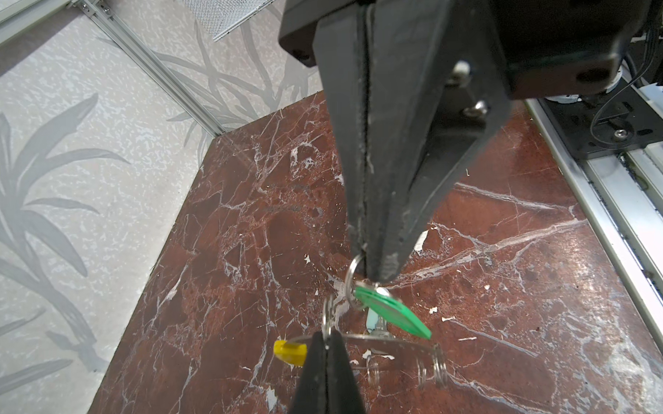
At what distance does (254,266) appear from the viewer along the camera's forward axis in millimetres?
401

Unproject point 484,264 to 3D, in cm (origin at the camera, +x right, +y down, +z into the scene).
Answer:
(15.6, 5.5, 25.6)

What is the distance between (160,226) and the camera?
59.8 cm

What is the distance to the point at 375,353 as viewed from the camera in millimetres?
258

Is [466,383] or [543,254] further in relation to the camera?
[543,254]

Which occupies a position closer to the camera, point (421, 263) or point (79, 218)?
point (421, 263)

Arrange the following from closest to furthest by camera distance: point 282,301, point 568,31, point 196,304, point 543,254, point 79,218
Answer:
point 568,31 < point 543,254 < point 282,301 < point 196,304 < point 79,218

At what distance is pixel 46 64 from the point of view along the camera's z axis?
18.33 inches

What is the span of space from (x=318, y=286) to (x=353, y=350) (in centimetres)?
8.6

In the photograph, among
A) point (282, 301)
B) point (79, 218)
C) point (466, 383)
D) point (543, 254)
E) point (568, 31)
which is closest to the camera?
point (568, 31)

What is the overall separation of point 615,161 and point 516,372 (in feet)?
0.715

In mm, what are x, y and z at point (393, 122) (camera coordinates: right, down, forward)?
(16, -21, 66)

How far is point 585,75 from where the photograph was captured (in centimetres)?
7.7

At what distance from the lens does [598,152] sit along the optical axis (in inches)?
9.95

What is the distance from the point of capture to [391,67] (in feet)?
0.208

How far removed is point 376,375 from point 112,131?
692 millimetres

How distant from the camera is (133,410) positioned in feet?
1.204

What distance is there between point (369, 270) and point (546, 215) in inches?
10.50

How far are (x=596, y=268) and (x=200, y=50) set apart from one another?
31.54 inches

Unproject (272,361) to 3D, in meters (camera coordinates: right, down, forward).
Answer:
(-0.073, 0.178, 0.307)

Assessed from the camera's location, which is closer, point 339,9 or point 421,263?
point 339,9

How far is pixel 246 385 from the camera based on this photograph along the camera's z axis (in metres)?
0.307

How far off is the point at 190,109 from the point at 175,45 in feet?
0.522
